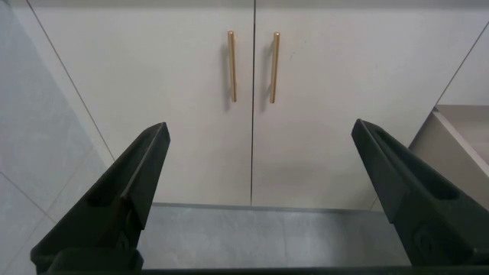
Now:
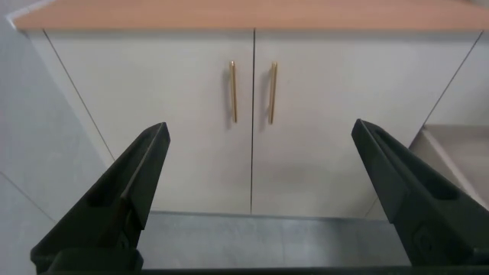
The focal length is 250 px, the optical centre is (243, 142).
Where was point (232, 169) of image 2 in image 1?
[231, 157]
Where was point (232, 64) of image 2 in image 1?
[231, 35]
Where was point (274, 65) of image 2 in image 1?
[277, 36]
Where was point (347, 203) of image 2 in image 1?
[351, 194]
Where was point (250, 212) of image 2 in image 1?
[250, 204]
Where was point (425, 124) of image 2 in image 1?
[436, 106]
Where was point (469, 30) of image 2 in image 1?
out of view
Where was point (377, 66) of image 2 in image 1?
[387, 38]
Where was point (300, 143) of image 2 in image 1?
[303, 126]
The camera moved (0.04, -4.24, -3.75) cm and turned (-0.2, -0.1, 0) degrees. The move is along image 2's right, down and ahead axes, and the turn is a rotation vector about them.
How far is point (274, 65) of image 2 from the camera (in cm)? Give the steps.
In image 1: (277, 36)
Lens distortion: small
Corrected for the turn = (277, 36) rotated by (0.2, 0.1, 0) degrees = (277, 35)
Disparity in y = 35 - 65 = -30 px
Pixels from centre = 35 - 142 = -107 px
Depth = (focal length * move down - pixels from centre * move ahead) / disparity = (250 * (-4.24) - (-107) * (-3.75)) / (-30) = (-1060 - 401.25) / (-30) = -1461.25 / (-30) = 48.7 cm
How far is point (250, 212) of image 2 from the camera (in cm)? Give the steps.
In image 1: (250, 204)
Lens distortion: small
Corrected for the turn = (250, 204) rotated by (0.2, 0.1, 0) degrees = (250, 203)
Disparity in y = 203 - 212 = -9 px, too small to triangulate
Estimated depth ≈ 90.0 cm
